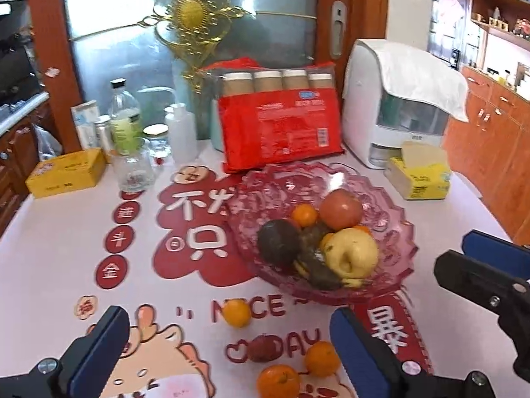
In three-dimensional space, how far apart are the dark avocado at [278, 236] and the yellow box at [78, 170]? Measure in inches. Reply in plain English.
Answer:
The straight-line distance between the dark avocado at [278, 236] and the yellow box at [78, 170] is 17.6 inches.
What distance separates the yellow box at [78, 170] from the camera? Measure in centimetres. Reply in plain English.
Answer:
The camera is separated from the yellow box at [78, 170] by 51.1 centimetres.
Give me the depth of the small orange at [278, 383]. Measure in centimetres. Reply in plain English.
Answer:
The estimated depth of the small orange at [278, 383] from the camera is 23.2 centimetres.
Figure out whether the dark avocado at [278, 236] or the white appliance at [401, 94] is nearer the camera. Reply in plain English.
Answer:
The white appliance at [401, 94] and the dark avocado at [278, 236] differ in depth, and the closer of them is the dark avocado.
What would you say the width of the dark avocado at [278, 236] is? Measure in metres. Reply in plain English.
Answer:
A gripper closing on the dark avocado at [278, 236] needs an opening of about 0.053 metres.
